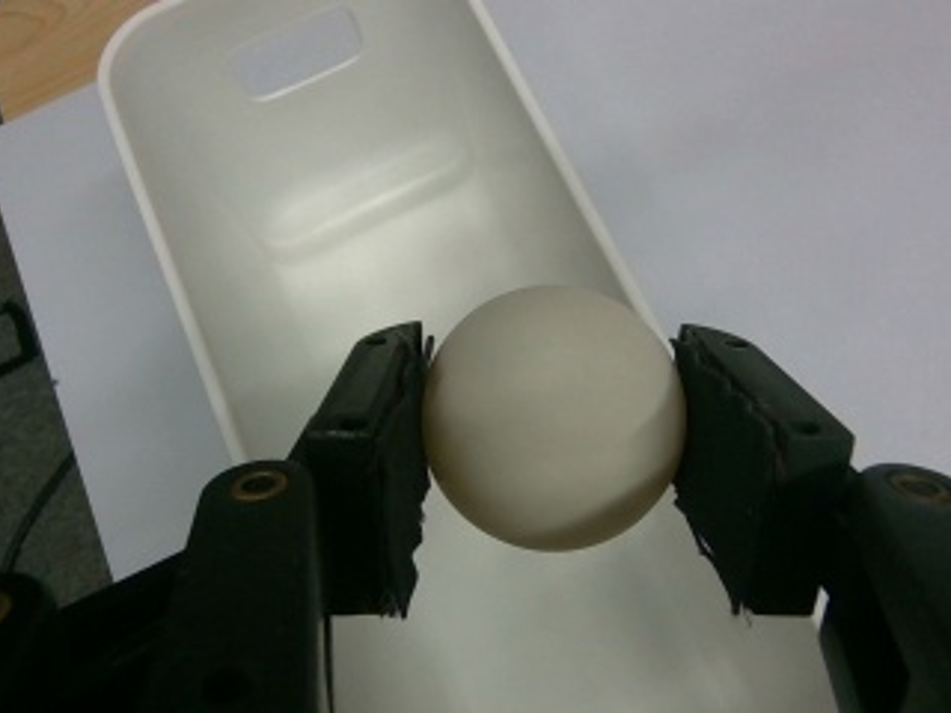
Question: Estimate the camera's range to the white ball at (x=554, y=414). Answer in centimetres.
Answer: 9.1

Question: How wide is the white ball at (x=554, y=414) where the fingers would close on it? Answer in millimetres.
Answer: 38

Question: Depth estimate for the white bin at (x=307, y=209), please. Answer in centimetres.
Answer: 25.4

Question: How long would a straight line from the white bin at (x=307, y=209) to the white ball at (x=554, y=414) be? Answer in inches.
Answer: 7.6

